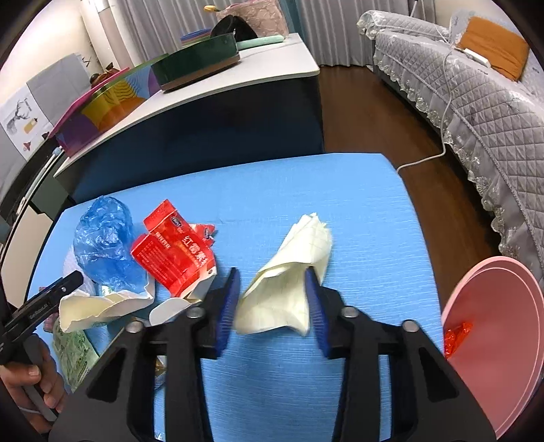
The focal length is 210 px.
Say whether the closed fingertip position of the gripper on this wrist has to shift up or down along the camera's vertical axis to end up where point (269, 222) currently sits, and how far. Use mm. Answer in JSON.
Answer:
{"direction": "up", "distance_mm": 37}

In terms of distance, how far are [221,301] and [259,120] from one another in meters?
0.184

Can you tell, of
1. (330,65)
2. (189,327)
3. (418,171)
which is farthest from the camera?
(330,65)

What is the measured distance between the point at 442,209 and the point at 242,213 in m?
0.619

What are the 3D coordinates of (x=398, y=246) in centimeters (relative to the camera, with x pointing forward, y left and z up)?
(14.7, -10.3, -1.9)

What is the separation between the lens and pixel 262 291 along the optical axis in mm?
118

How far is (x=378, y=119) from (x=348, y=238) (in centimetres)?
94.1

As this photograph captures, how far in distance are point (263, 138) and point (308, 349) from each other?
0.683 ft

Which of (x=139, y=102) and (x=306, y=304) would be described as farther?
(x=139, y=102)

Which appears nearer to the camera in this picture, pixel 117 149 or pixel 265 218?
pixel 265 218

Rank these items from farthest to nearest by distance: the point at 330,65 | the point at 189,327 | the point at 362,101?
1. the point at 330,65
2. the point at 362,101
3. the point at 189,327

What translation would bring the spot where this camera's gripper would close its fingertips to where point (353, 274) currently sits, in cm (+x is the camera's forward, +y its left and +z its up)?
(1.5, -6.0, -0.2)

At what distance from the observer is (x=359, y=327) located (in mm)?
66

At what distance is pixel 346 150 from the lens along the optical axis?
71.5cm

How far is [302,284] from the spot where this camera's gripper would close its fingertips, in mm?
19

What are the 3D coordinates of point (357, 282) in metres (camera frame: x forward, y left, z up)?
(0.140, -0.063, -0.044)

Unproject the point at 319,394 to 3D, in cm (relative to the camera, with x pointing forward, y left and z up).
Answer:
(10.0, -3.1, -11.2)

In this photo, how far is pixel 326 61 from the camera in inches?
57.37

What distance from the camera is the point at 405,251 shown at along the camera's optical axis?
14.3cm

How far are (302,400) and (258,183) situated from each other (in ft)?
0.659

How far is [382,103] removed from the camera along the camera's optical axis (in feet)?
3.007

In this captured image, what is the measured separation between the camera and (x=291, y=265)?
117 millimetres

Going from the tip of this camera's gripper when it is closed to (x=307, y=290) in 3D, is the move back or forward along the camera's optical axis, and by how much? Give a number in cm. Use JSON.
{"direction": "back", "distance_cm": 2.2}

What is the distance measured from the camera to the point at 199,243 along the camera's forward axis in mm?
179

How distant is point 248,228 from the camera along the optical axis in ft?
0.619

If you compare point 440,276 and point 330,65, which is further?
point 330,65

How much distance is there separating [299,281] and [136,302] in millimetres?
127
